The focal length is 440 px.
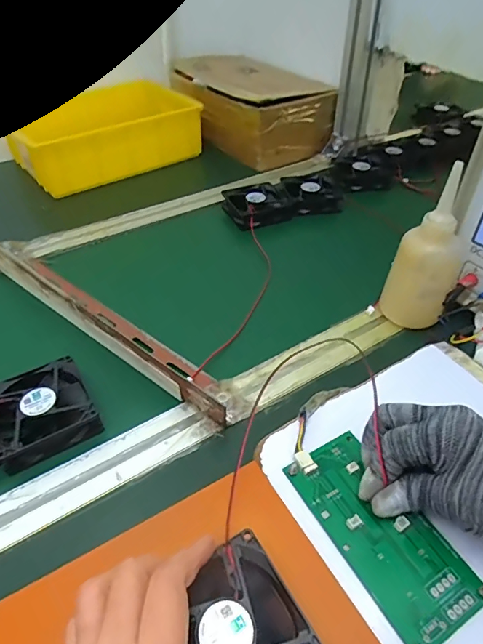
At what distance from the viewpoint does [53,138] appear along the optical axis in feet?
2.084

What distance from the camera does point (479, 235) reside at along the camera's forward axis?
0.433 m

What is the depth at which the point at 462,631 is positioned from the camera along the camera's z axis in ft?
0.848

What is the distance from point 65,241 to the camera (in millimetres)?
592

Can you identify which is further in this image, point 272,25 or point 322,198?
point 272,25

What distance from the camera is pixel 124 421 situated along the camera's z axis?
51.7 centimetres

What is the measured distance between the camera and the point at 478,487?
0.258 m

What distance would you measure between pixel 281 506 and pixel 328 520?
3.3cm

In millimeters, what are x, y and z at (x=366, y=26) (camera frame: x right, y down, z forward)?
(181, -430, 645)

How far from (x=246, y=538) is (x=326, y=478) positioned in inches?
3.28

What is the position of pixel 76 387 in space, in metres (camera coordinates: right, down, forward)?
(-0.149, 0.059, 0.399)

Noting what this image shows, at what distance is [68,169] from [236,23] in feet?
1.629

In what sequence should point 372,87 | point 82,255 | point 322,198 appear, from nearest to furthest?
point 82,255, point 322,198, point 372,87

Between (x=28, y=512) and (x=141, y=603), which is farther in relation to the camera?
(x=28, y=512)

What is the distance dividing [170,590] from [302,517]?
0.376ft

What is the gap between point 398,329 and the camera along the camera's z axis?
46.2 cm

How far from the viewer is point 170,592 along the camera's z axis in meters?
0.220

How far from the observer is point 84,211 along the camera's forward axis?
32.56 inches

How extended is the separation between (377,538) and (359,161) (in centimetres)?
61.3

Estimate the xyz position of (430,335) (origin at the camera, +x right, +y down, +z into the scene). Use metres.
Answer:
(0.194, 0.014, 0.456)

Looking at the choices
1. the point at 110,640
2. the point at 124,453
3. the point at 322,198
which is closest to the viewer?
the point at 110,640

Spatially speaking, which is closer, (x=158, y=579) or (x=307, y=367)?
(x=158, y=579)

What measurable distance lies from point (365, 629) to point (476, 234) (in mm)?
356
